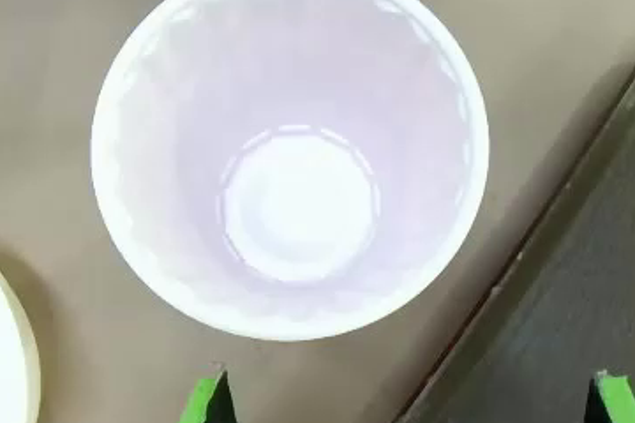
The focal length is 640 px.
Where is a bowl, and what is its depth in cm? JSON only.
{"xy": [291, 141], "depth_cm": 24.7}
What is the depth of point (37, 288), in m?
0.233
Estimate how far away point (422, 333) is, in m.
0.250
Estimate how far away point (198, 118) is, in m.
0.192
